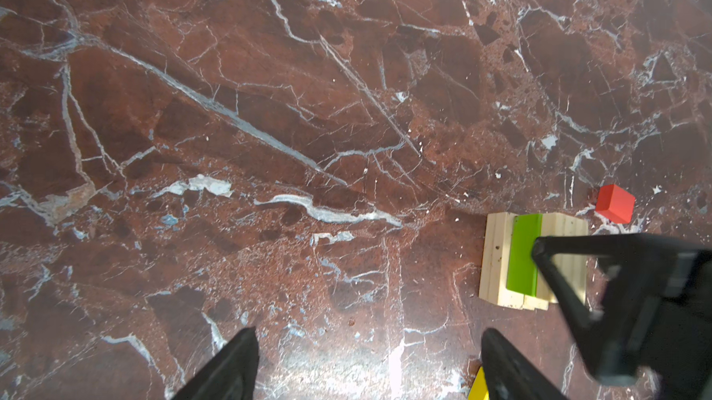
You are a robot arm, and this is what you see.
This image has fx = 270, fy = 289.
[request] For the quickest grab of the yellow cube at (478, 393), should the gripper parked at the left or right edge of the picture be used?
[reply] right
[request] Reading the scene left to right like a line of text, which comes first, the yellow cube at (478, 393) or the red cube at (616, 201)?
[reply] the yellow cube
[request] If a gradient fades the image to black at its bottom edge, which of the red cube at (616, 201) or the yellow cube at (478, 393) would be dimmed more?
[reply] the yellow cube
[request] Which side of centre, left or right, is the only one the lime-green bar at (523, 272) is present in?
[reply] right
